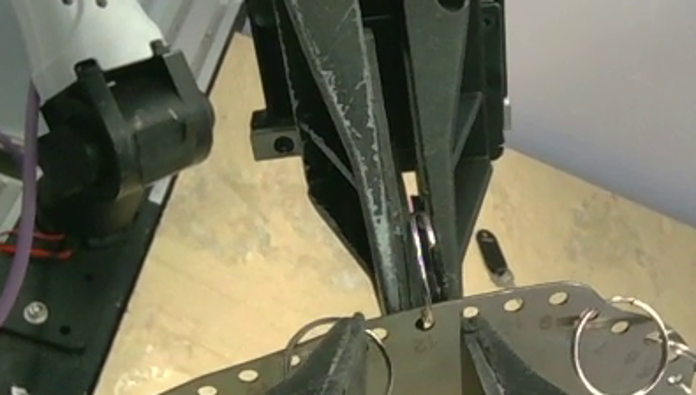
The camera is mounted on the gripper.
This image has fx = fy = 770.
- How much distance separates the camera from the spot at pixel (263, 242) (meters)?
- That's 0.602 m.
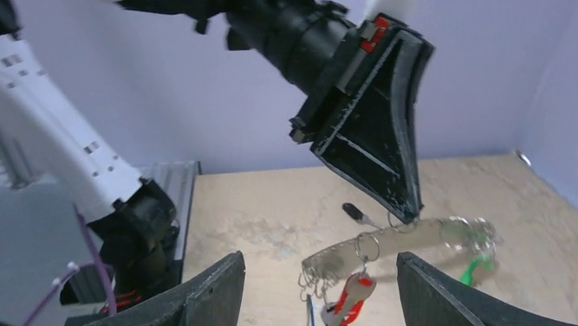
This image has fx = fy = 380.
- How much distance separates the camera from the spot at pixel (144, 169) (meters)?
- That's 0.766 m.
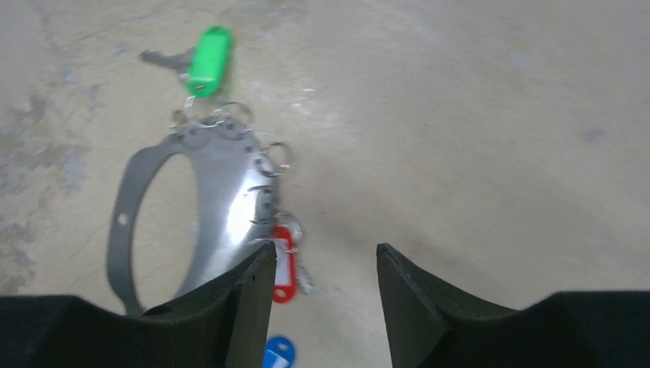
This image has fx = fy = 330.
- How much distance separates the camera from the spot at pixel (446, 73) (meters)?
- That's 0.182 m.
